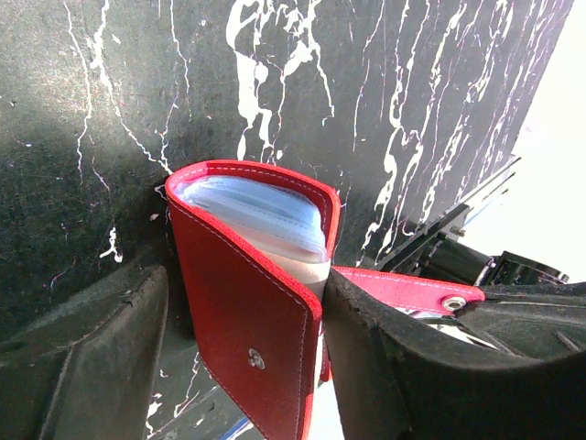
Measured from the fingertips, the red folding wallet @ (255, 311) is 27 mm away.
